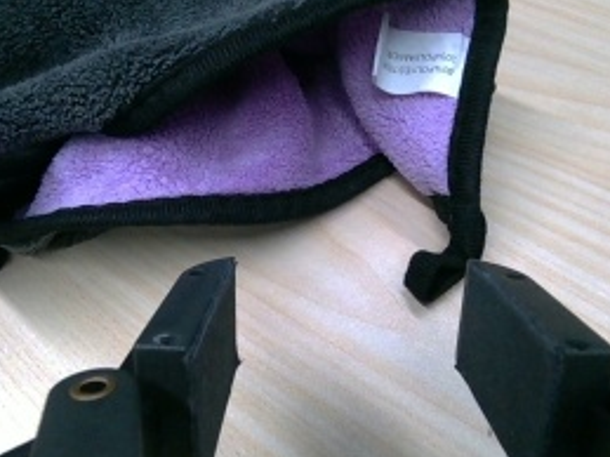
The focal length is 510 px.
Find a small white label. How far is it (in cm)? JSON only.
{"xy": [418, 64], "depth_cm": 15.7}
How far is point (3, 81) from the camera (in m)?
0.169
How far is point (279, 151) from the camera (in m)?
0.164
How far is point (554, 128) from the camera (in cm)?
18.5
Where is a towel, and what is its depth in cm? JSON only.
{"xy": [173, 100], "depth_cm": 14.4}
